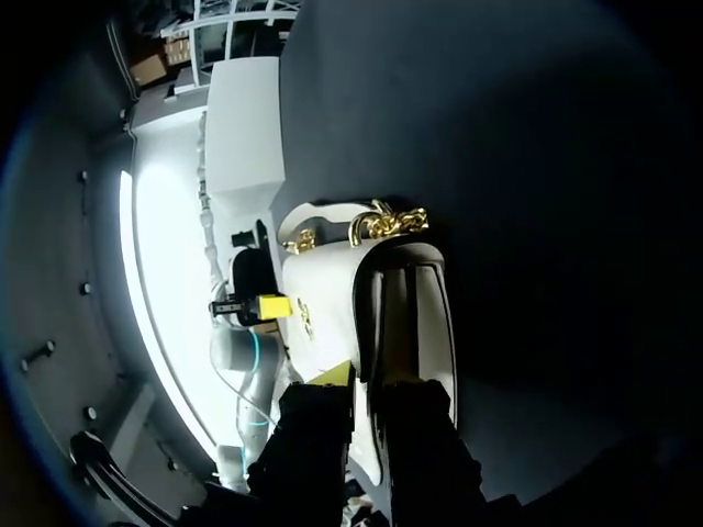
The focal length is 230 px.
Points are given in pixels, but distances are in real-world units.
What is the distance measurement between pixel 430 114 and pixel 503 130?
0.040 m

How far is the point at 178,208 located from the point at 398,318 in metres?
2.457

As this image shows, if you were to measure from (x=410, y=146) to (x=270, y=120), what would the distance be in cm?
37.3

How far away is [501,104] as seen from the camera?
0.056 meters

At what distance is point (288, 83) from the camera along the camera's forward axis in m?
0.279

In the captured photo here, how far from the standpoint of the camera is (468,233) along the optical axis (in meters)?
0.089

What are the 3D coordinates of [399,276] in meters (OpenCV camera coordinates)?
(0.017, 0.002, 0.108)

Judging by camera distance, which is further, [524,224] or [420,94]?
[420,94]

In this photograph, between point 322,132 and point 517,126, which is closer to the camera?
point 517,126

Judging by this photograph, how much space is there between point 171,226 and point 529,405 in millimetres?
2555

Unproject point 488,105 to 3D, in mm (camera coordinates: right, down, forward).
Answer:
(47, -63, 61)

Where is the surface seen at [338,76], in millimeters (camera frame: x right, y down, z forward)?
(-21, -168, 145)

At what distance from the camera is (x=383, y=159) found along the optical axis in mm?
127

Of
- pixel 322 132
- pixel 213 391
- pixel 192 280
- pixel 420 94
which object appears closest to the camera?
pixel 420 94

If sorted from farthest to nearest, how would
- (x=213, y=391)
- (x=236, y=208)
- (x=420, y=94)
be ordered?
(x=213, y=391), (x=236, y=208), (x=420, y=94)

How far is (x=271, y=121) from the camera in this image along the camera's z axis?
33.9cm

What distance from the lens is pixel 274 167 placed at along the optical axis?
36.0 centimetres

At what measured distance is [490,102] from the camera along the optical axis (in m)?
0.060

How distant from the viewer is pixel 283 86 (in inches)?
11.95

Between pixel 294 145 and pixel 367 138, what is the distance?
0.678 ft

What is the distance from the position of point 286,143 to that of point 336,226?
24.2 centimetres

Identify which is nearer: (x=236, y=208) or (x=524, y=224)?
(x=524, y=224)

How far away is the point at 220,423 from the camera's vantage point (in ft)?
7.345
